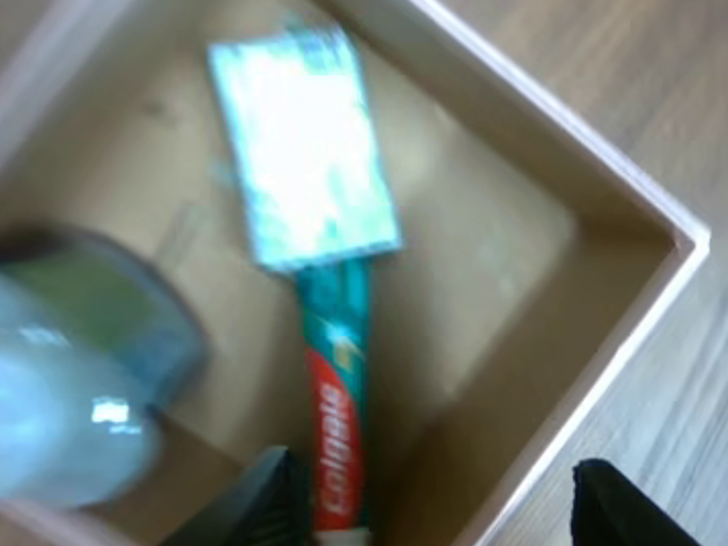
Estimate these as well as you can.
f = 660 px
What is the projected distance from the fingertips to the red-and-teal toothpaste tube located at (333, 286) along the approach direction?
A: 95 millimetres
B: 54 millimetres
C: 166 millimetres

C

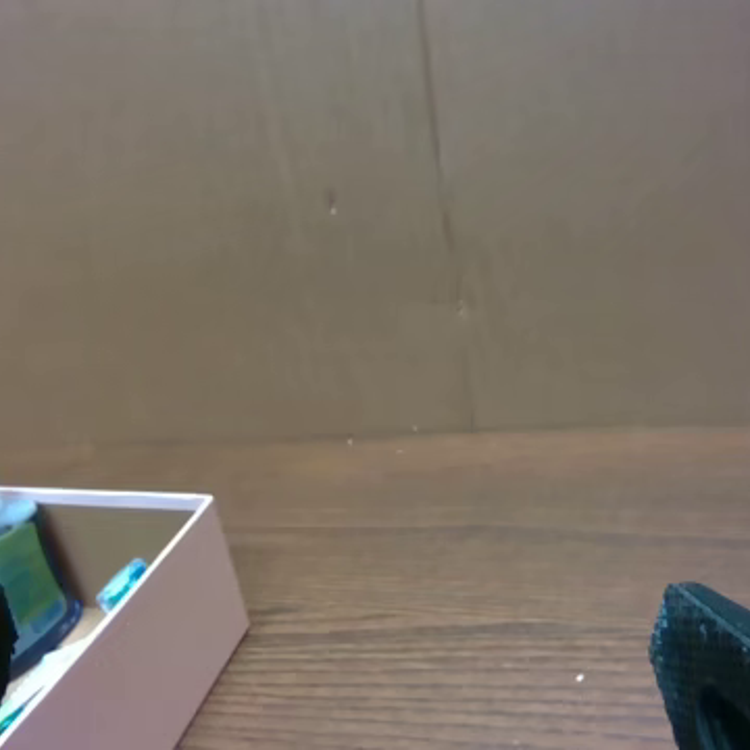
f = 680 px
What is the projected distance from the fingertips to the box located at (123, 701) along the approach direction?
A: 164 millimetres
B: 322 millimetres
C: 635 millimetres

A

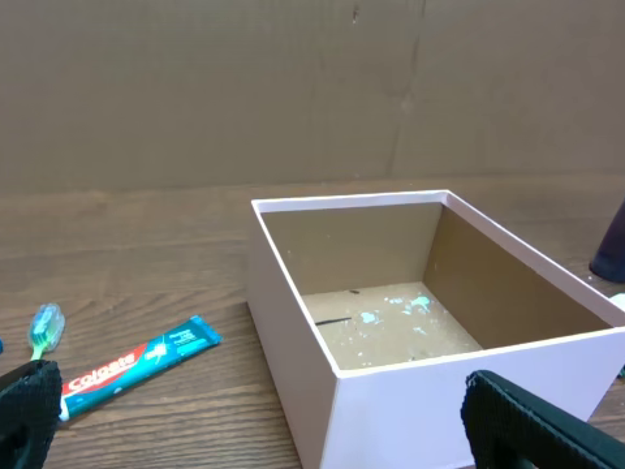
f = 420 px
What is the projected distance from the fingertips to the box located at (387, 246) along the approach direction?
A: 192 millimetres
B: 282 millimetres

B

